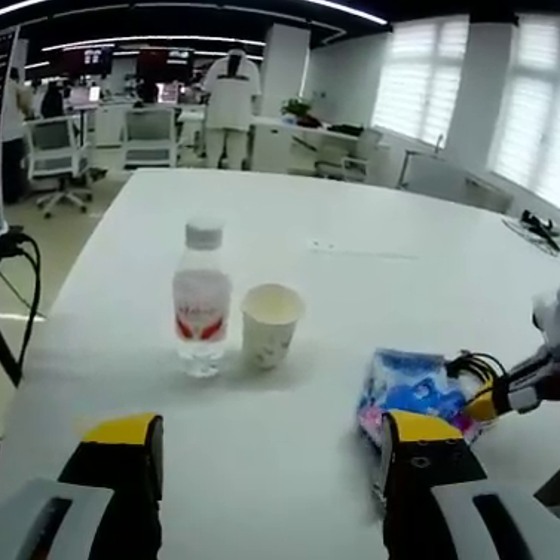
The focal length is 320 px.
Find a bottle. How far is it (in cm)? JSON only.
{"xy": [199, 281], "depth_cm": 27.2}
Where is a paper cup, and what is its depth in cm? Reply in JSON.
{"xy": [272, 309], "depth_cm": 33.5}
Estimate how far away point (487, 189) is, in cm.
216.0
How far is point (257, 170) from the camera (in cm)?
325.1
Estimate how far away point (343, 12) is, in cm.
367.5
